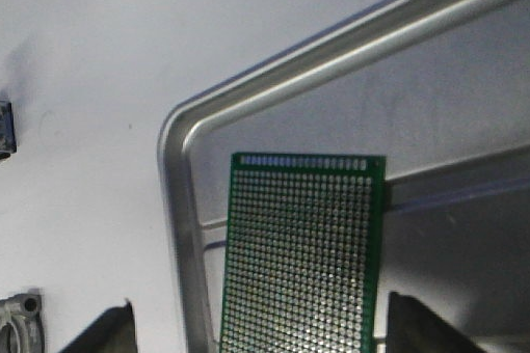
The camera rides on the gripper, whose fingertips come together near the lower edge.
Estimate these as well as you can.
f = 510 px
[request] whats the distance to the green circuit board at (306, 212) from the gripper fingers
[A] 3 centimetres [B] 6 centimetres
[reply] B
[request] What lateral correction lines the TCP up with the grey clamp block?
[A] left: 13 centimetres [B] right: 13 centimetres
[reply] A
[request] How far forward until the jaws are level with the grey clamp block?
[A] 14 centimetres [B] 7 centimetres [C] 3 centimetres
[reply] A
